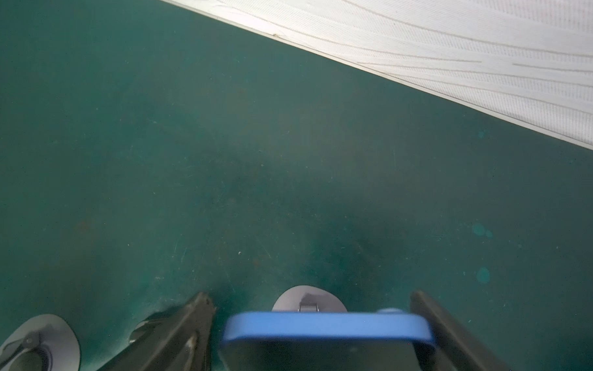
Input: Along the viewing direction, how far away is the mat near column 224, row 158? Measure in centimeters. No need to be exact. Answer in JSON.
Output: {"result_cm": 27}
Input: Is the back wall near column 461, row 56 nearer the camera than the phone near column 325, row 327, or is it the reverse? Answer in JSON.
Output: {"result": "phone"}
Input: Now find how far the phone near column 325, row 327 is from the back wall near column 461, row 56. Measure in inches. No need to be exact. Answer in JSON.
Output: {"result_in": 12}
